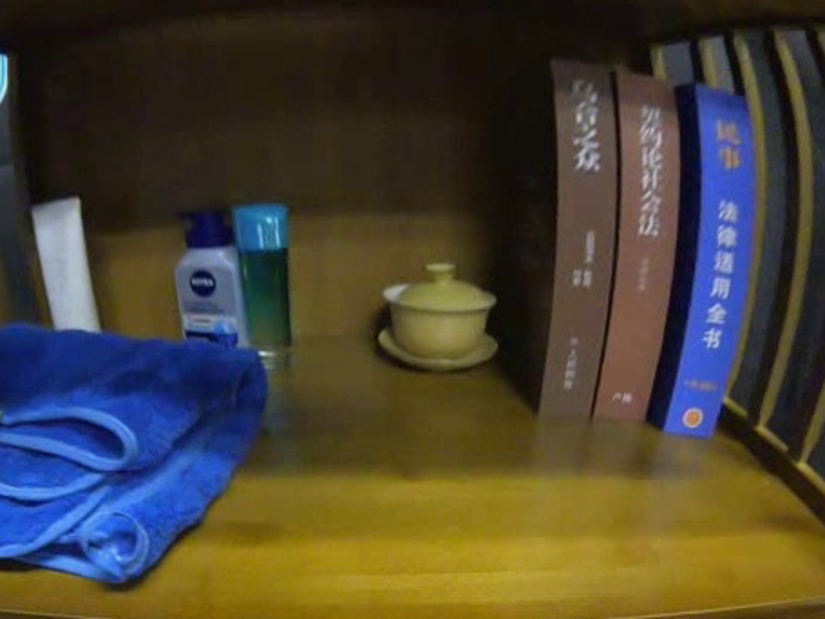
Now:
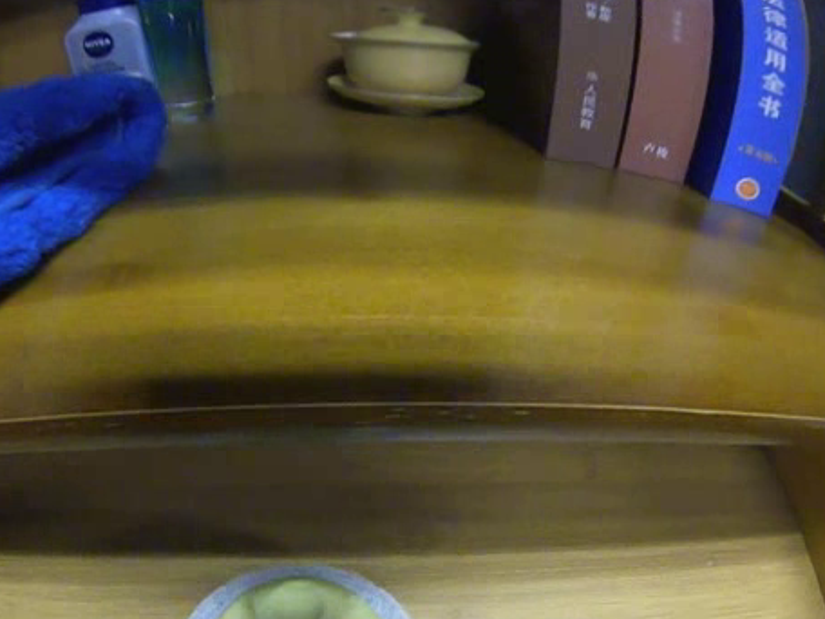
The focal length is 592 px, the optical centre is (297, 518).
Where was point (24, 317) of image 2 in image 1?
[200, 555]
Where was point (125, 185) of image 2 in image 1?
[245, 449]
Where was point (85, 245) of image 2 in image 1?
[228, 501]
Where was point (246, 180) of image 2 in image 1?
[331, 451]
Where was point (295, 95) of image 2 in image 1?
[353, 340]
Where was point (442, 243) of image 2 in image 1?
[460, 515]
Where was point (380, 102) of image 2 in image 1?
[418, 364]
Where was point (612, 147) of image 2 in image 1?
[589, 398]
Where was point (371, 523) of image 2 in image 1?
out of view
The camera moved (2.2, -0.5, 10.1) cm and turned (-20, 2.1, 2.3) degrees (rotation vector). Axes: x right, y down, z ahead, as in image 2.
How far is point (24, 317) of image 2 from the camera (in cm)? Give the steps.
In image 1: (200, 555)
Lens distortion: too large to triangulate
Estimated depth ~ 13.8 cm
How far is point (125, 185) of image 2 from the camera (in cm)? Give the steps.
In image 1: (245, 449)
Lens distortion: too large to triangulate
Estimated depth ~ 18.4 cm
